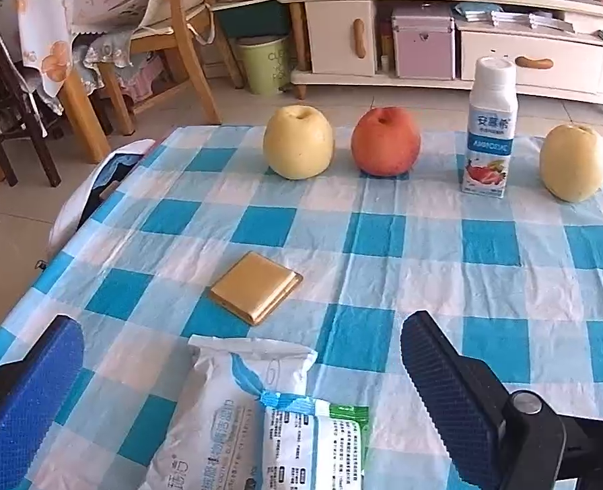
Question: Of the spot at pixel x=506, y=0 and the spot at pixel x=222, y=427, which sits deeper in the scene?
Answer: spot at pixel x=506, y=0

Question: Is it more than 48cm from the camera to the spot at pixel x=511, y=260?
Answer: No.

Question: In this image, is the spot at pixel x=450, y=77 over 300cm away from the camera?
Answer: No.

Question: Estimate how far from the lens the spot at pixel x=21, y=35 is. (Unit: centimeters) Just the number.
Answer: 100.6

Question: Would the spot at pixel x=49, y=22 be more than 200cm from the camera in this shot?
Answer: No.

Question: Is the spot at pixel x=317, y=234 more than 80cm from where the picture was taken?
Answer: No.

